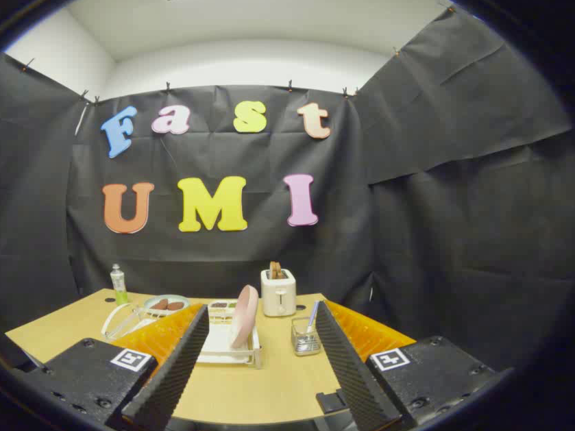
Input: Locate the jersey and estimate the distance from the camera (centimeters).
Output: Jersey not visible.
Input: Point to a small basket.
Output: (x=305, y=342)
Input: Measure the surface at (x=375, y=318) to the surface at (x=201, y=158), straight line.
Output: 142.2 centimeters.
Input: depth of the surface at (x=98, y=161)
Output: 89.2 centimeters.
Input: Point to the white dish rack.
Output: (x=224, y=345)
